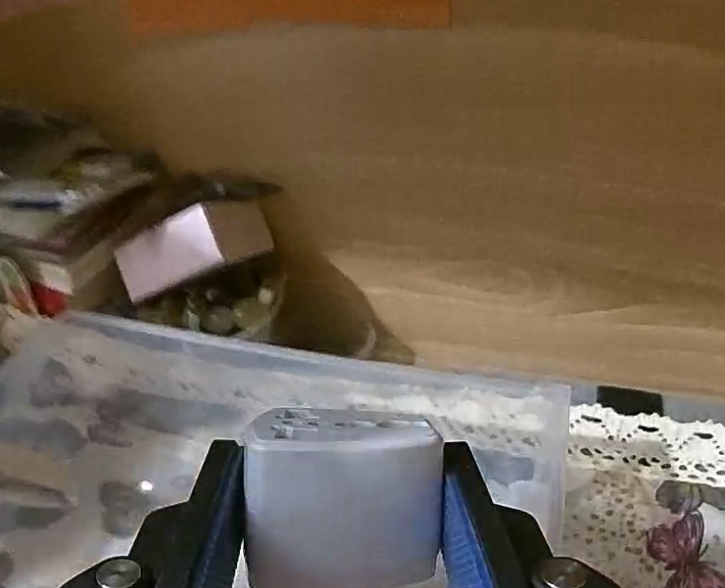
Work out how far the grey matt plastic travel adapter at [341, 496] is from the camera's viewpoint. [centimeters]
9.9
Work out how far the spot at [529, 139] is from the camera's viewpoint. [centimeters]
31.3
Work out how far the spot at [370, 467] is from the camera's viewpoint. [centimeters]
9.9
Work out how far the spot at [570, 227] is from the camera's viewpoint. [centimeters]
33.0
Work out how far the spot at [211, 384] is from the camera's viewpoint. [centimeters]
32.7
Work out how far the spot at [324, 174] is from the camera's viewpoint. [centimeters]
36.2
camera to the spot at [534, 321] distance pls
[centimeters]
36.6
What distance is the spot at [538, 216] from the camera at, in centimeters?
33.4
